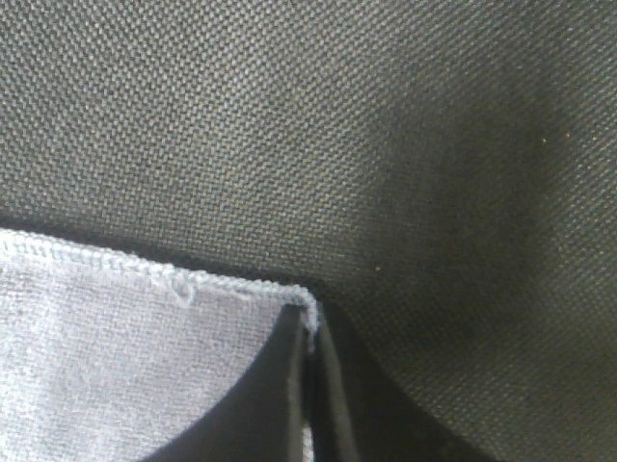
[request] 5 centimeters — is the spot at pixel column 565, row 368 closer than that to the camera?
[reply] nope
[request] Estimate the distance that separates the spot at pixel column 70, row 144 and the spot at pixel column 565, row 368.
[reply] 13.3 centimeters
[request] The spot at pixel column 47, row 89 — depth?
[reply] 11.3 centimeters
